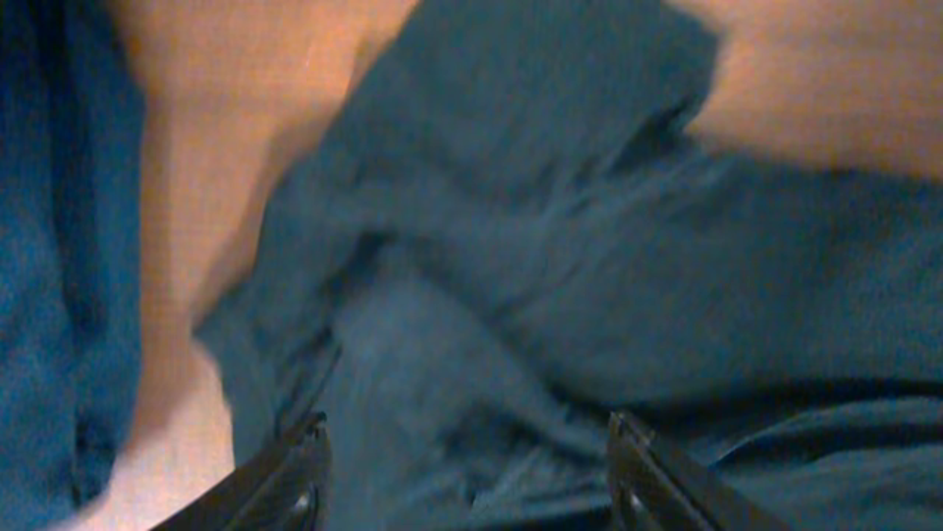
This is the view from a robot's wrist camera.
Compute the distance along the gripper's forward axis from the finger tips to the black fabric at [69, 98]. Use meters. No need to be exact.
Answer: 0.12 meters.
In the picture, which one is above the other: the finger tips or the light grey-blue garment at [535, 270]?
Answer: The light grey-blue garment at [535, 270].
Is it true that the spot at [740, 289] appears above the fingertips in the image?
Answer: Yes.
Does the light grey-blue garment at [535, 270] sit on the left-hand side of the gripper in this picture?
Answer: No.
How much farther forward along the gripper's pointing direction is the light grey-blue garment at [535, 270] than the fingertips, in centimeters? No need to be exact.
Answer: 13 centimeters.
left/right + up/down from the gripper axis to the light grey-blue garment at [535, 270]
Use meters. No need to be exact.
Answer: 0.03 meters right, 0.03 meters down.
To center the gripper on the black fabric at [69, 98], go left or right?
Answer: Left.
